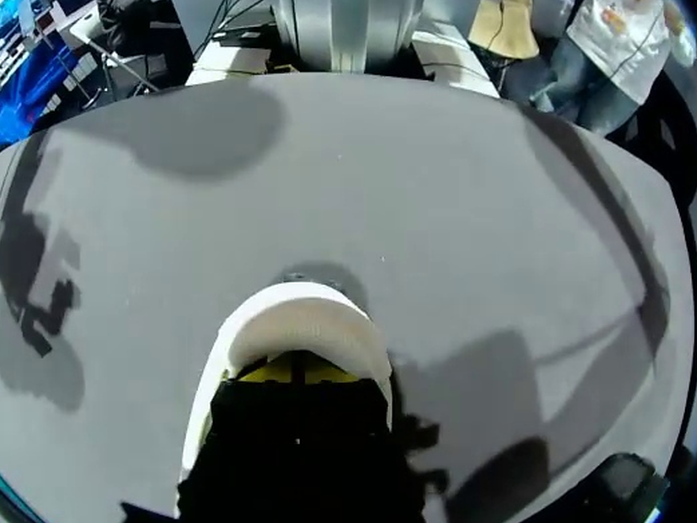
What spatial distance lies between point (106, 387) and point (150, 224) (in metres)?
0.146

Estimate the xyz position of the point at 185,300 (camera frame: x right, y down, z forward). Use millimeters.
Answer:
(-116, 29, 178)

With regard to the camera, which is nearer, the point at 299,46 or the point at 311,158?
the point at 311,158

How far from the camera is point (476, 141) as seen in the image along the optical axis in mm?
241

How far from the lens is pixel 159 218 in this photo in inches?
7.67

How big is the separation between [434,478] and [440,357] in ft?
0.308

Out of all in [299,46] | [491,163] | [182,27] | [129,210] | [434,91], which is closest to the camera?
[129,210]

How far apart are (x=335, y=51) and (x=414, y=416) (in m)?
0.620

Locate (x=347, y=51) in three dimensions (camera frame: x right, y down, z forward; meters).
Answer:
(0.012, -0.432, 0.469)

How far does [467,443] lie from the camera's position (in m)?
0.163

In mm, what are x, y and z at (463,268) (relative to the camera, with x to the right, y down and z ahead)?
(87, 6, 202)

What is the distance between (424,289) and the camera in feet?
0.639

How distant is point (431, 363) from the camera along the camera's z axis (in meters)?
0.180

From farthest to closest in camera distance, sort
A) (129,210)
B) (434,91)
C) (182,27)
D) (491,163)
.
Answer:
(182,27) > (434,91) > (491,163) > (129,210)

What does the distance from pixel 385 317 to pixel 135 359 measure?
0.618 feet

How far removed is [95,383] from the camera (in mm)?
147

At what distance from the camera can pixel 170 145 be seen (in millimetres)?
217

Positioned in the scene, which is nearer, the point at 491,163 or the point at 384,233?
the point at 384,233

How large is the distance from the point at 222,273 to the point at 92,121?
318 mm

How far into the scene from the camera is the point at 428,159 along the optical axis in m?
0.228

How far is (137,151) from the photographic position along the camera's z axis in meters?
0.213

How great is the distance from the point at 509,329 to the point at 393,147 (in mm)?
177
